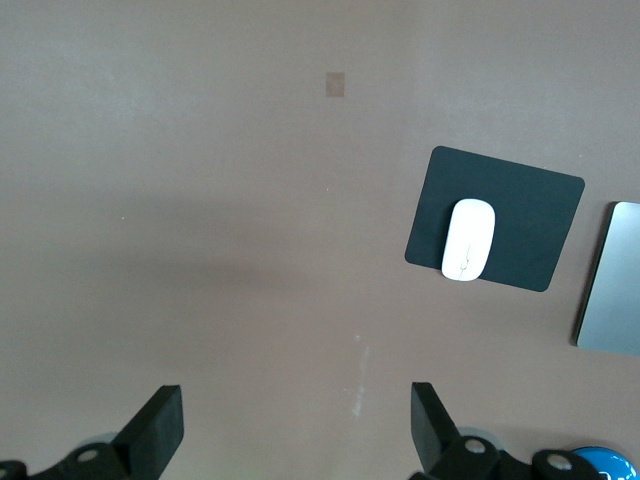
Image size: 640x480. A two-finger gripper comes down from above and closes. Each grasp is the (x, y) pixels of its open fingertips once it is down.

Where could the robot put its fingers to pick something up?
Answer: [[437, 234], [494, 243]]

